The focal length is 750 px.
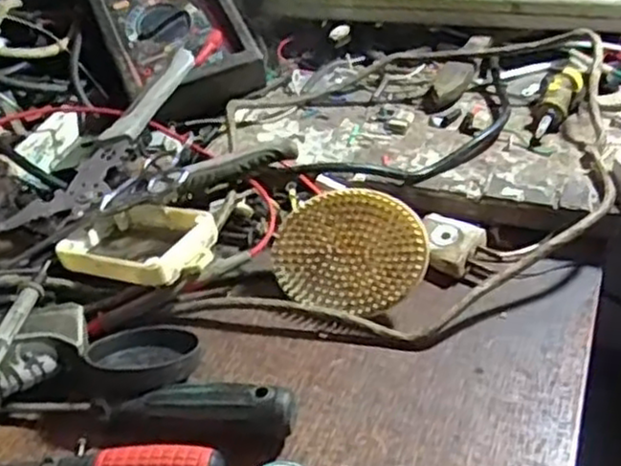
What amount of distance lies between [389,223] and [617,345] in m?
0.98

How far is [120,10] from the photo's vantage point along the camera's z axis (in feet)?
2.04

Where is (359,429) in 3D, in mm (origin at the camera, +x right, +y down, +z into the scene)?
(25, 98, 380)

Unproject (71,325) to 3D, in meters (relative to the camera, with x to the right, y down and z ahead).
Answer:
(-0.128, 0.049, 0.404)

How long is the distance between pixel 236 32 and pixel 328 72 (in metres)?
0.09

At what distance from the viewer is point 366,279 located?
443mm

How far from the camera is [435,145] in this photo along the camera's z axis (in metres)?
0.55

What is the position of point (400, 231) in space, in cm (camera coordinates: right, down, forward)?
(5.3, -0.1, 44.2)

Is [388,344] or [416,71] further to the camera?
[416,71]

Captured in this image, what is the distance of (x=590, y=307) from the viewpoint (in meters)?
0.45

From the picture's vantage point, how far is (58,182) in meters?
0.51

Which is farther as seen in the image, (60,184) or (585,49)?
(585,49)

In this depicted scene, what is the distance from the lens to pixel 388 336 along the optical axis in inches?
16.74

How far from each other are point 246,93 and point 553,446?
370 mm

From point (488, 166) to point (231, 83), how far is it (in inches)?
8.49

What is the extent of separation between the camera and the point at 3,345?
0.37 m

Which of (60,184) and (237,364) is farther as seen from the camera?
(60,184)

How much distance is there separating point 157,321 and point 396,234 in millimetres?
149

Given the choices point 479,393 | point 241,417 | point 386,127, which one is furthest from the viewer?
point 386,127

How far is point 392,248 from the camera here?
0.44 meters

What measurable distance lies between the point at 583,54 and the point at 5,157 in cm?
45.6

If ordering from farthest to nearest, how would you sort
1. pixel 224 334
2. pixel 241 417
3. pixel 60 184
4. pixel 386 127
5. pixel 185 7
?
pixel 185 7 > pixel 386 127 > pixel 60 184 > pixel 224 334 > pixel 241 417

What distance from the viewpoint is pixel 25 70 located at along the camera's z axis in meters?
0.61
